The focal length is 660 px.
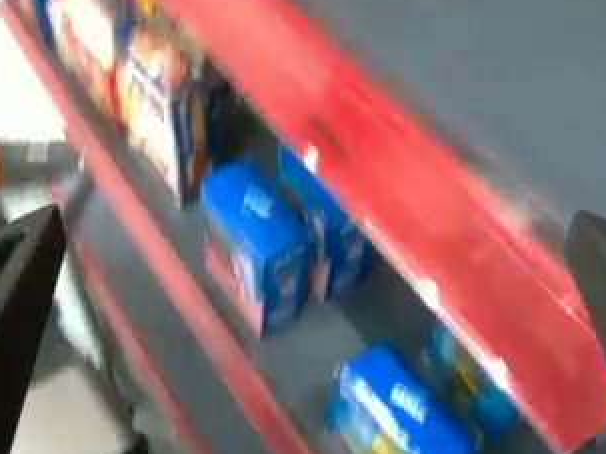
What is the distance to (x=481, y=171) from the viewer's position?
0.19 meters

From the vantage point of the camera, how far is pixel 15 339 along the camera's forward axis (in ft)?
0.31

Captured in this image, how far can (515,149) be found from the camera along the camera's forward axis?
0.641 feet

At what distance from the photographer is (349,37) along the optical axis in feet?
0.72

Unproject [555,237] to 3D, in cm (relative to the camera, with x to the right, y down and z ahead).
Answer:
(6.9, 0.3, 18.3)

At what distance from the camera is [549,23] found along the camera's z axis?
22.1 cm

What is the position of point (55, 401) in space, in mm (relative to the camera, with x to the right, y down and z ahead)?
(-105, 74, 269)

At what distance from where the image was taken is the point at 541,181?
0.19 metres

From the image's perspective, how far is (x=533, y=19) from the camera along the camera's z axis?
0.729ft

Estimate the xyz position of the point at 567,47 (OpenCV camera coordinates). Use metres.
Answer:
(0.085, -0.058, 0.216)

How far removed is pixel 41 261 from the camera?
10.6 centimetres

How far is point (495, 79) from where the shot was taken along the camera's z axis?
0.685 ft
